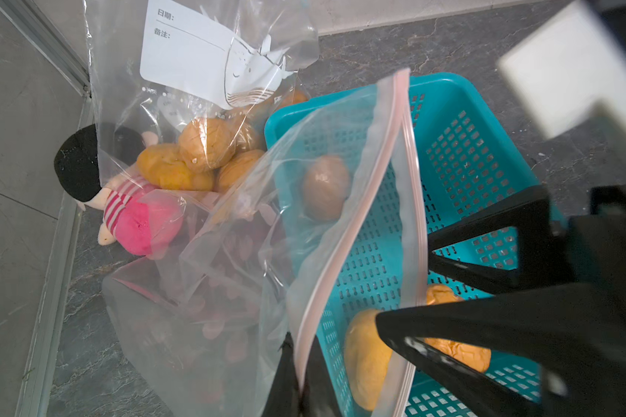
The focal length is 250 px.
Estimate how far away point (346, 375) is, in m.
0.249
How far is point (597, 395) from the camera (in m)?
0.068
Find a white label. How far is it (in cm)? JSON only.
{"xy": [197, 58], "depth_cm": 25.5}
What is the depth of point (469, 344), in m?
0.090
